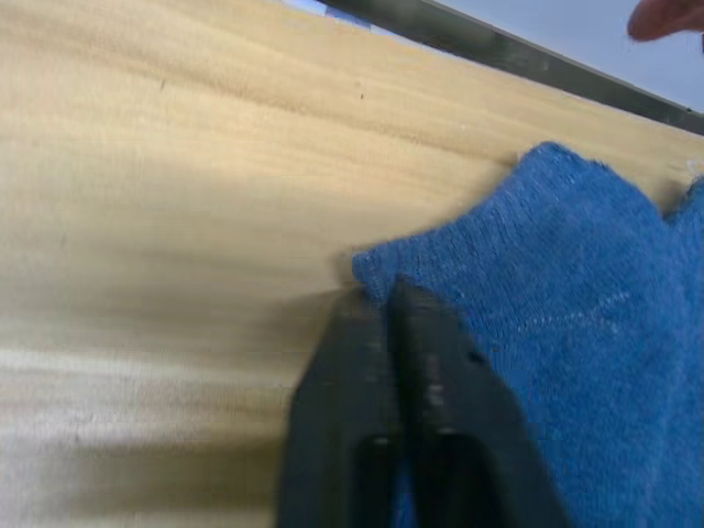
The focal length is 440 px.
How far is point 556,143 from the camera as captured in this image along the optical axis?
13.0cm

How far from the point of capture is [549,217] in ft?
0.38

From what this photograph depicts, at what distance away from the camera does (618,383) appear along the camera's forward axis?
0.10 meters

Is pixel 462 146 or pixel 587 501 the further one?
pixel 462 146

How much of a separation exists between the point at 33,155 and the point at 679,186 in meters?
0.19

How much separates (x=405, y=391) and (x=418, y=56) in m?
0.10

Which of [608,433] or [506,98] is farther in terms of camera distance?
[506,98]

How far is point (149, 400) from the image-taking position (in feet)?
0.28

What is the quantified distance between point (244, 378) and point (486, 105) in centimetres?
10.7

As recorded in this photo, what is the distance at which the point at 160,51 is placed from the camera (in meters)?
0.10

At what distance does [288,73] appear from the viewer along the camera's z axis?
0.374ft

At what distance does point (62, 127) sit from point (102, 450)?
0.223 feet

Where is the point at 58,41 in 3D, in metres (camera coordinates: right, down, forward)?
(-0.066, -0.051, 0.097)

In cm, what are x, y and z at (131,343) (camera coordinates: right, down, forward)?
(-4.4, 1.6, 8.6)

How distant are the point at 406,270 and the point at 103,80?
0.08m

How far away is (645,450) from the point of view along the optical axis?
3.69 inches

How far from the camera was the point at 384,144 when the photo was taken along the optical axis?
119 mm

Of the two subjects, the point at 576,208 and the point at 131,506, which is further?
the point at 576,208

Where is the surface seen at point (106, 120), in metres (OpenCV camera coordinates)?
(-0.055, -0.033, 0.096)

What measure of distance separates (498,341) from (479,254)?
22 mm

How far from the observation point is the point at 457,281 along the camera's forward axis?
0.10 metres
